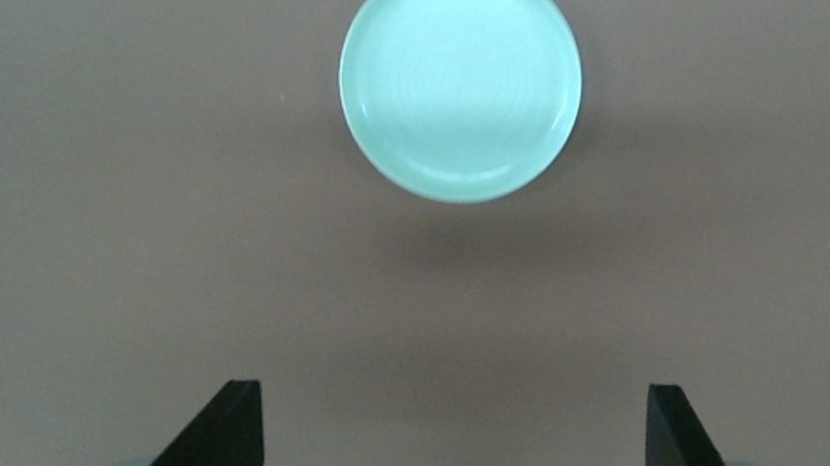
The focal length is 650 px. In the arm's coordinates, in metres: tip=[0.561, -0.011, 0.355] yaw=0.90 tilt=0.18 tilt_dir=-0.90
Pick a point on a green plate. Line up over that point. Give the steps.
Green plate: at (458, 79)
Spot straight below the gripper: (504, 109)
Offset right in the image ≈ -0.036 m
Offset up in the image ≈ 0.023 m
Image right, in the arm's axes = (cos(yaw), sin(yaw)) = (cos(0.90), sin(0.90)) = (0.622, 0.783)
Image up, in the arm's axes = (-sin(yaw), cos(yaw)) = (-0.783, 0.622)
Move = offset right × image right + offset up × image up = -0.036 × (0.622, 0.783) + 0.023 × (-0.783, 0.622) = (-0.040, -0.014) m
Target = tip + move = (0.561, -0.011) + (-0.040, -0.014) = (0.521, -0.025) m
Distance to move = √((-0.040)² + (-0.014)²) = 0.042 m
Lined up to begin with (within 0.02 m)? 0.042 ≥ 0.02, so no
